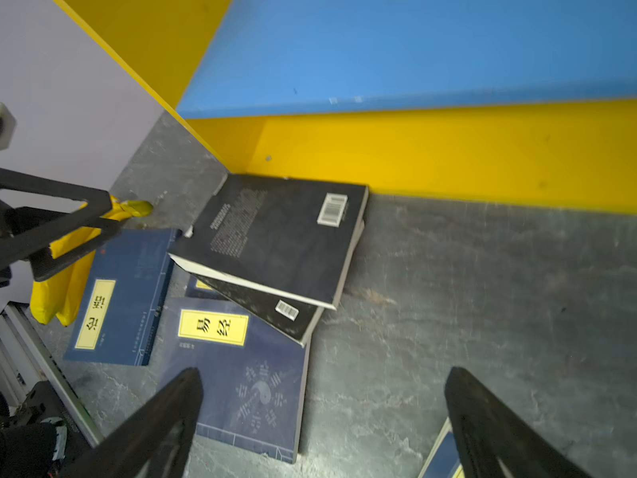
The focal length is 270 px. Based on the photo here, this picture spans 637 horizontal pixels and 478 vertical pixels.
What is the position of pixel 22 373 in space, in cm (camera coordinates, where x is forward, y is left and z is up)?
(44.8, 47.9, -20.3)

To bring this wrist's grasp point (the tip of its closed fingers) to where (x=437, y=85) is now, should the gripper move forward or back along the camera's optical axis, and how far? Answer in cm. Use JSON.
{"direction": "forward", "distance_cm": 9.1}

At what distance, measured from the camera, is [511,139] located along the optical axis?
0.287 m

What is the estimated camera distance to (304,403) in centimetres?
28.2

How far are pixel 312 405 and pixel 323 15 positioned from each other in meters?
0.367

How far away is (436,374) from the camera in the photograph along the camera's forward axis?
0.250 m

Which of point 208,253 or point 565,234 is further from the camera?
point 208,253

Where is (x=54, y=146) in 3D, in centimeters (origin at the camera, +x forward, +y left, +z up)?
(49.7, 48.8, 16.1)

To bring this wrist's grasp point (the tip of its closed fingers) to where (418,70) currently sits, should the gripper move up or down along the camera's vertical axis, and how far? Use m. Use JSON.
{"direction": "up", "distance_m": 0.167}

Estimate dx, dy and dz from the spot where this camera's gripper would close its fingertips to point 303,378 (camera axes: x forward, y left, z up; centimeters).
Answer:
(18.0, 1.6, -8.4)

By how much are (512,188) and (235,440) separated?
1.216 feet

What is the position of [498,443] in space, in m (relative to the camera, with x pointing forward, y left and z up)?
(0.066, -0.044, -0.047)

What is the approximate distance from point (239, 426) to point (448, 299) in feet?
0.802

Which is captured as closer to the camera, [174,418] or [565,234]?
[174,418]

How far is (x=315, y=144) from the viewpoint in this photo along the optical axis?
1.262ft

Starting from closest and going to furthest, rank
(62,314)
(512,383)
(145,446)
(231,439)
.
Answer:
(145,446), (512,383), (231,439), (62,314)

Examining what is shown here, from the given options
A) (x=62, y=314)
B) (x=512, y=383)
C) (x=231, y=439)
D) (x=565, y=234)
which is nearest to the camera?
(x=512, y=383)

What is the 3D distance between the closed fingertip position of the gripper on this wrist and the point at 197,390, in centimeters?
4.5

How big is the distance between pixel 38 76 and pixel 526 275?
76.2 cm

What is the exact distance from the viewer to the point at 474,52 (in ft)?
0.608

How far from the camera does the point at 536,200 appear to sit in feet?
0.855

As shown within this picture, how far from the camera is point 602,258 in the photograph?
0.772 feet

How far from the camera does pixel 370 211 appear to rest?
331mm

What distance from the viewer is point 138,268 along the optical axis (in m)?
0.417

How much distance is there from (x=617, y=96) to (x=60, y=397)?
0.670 m

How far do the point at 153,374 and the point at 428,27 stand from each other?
18.46 inches

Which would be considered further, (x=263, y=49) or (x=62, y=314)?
(x=62, y=314)
